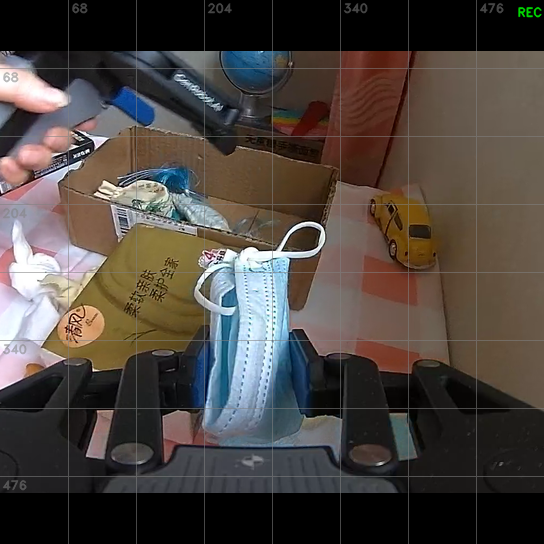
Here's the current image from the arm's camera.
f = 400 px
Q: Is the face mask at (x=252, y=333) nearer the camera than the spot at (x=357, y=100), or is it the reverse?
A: the face mask at (x=252, y=333)
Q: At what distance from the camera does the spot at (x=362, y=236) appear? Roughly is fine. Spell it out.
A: forty-three centimetres
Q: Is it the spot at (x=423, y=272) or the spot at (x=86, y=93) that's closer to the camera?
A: the spot at (x=86, y=93)
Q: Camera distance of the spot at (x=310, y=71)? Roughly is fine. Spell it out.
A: one hundred fifteen centimetres
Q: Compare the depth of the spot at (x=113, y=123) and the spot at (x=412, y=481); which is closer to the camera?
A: the spot at (x=412, y=481)
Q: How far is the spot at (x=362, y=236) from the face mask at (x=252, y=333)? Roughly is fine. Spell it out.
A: thirty-two centimetres
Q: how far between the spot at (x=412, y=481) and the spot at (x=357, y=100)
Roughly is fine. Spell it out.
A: eighty-five centimetres
